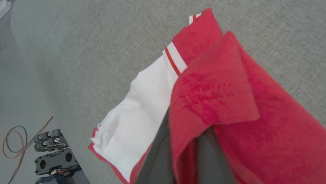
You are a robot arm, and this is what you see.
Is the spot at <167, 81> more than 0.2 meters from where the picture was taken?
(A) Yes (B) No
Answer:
(B) No
